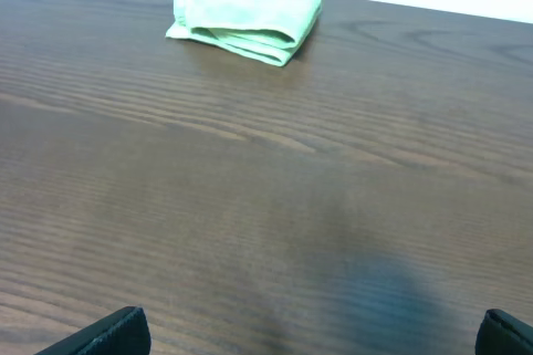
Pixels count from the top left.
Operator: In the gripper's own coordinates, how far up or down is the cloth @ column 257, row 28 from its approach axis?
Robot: up 6.9 cm
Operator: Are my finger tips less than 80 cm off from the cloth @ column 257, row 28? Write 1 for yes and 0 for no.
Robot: 1
